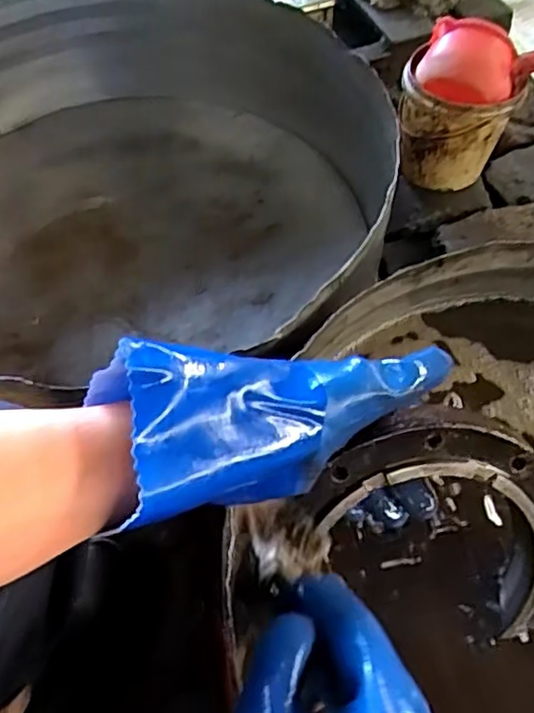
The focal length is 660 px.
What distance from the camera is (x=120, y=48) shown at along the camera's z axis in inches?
34.67

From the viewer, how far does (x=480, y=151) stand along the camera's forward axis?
3.238 feet

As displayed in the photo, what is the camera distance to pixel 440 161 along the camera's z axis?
99.6cm

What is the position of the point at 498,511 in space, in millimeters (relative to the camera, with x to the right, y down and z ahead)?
(186, 124, 546)

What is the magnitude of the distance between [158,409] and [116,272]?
0.500 meters

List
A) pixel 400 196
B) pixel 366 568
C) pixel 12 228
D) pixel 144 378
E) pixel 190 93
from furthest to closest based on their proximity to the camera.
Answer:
pixel 400 196, pixel 190 93, pixel 12 228, pixel 366 568, pixel 144 378

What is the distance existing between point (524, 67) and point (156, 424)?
32.69 inches

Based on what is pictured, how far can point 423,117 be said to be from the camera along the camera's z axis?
94.6 cm

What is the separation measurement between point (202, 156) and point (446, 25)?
1.290 ft

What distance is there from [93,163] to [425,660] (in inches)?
28.26

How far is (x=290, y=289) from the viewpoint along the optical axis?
0.776m

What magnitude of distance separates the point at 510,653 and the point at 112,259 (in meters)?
0.589

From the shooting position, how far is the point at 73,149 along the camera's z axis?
899mm

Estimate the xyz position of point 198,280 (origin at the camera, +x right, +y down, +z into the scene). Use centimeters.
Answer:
(-8.3, -9.2, 78.9)

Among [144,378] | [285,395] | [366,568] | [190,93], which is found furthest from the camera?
[190,93]

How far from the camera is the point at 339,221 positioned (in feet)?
2.664

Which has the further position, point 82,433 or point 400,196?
point 400,196

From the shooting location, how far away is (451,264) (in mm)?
593

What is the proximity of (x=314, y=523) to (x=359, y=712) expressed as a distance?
137 millimetres

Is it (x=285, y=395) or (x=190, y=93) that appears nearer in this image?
(x=285, y=395)

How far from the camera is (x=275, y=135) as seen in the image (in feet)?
2.927

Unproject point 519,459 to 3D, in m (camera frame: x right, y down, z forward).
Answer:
(0.166, 0.067, 0.446)

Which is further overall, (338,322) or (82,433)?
(338,322)
